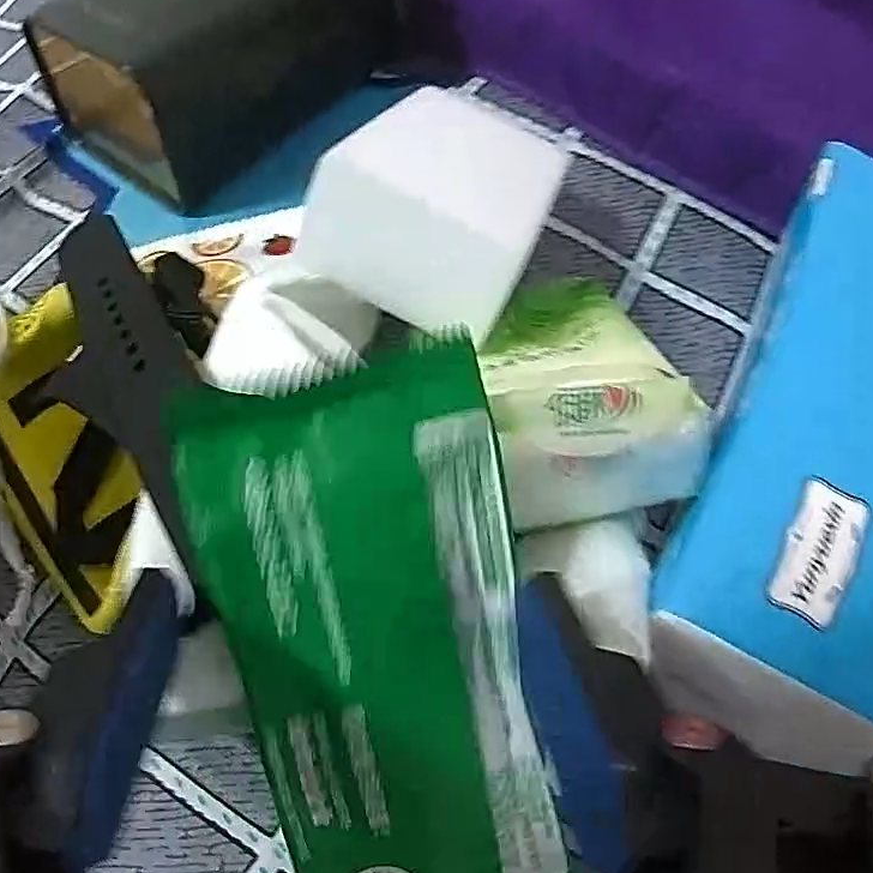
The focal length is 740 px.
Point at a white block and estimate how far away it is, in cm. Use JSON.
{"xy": [428, 206], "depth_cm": 15.6}
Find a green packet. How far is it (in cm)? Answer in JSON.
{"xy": [342, 510], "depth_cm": 11.7}
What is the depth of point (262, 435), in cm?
11.8
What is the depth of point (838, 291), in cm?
14.4
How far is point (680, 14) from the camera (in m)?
0.28
